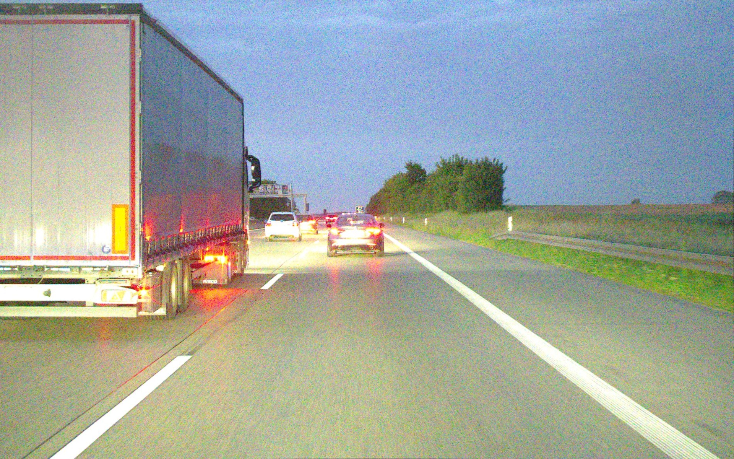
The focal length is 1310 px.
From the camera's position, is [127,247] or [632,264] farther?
[632,264]

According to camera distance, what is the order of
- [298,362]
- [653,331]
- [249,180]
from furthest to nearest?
[249,180]
[653,331]
[298,362]

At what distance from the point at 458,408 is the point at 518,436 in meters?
1.34

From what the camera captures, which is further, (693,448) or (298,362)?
(298,362)

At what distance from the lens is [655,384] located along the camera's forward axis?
1170cm

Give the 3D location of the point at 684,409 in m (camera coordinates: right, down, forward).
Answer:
(2.50, 1.43, 10.25)

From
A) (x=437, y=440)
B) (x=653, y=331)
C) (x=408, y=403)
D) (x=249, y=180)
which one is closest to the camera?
(x=437, y=440)

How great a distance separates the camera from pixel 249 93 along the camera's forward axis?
88.8ft

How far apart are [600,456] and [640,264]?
2202 centimetres

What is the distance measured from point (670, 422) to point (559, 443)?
3.93 feet

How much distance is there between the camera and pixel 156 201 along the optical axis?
15667 millimetres

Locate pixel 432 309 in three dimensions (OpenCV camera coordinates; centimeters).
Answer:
(106, 132, 2047)

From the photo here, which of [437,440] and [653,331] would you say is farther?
[653,331]

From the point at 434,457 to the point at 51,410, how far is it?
11.2 feet

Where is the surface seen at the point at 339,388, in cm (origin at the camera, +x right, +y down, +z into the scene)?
(-22, 143, 1154)

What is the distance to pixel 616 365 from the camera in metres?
13.2

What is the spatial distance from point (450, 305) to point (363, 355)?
7290 millimetres

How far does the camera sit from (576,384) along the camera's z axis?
463 inches

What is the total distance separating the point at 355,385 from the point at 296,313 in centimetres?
845

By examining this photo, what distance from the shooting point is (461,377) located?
40.2 ft

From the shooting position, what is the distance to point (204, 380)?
1211 cm

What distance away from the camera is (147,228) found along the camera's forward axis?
1510 centimetres

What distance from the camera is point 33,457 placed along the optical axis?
8284 mm
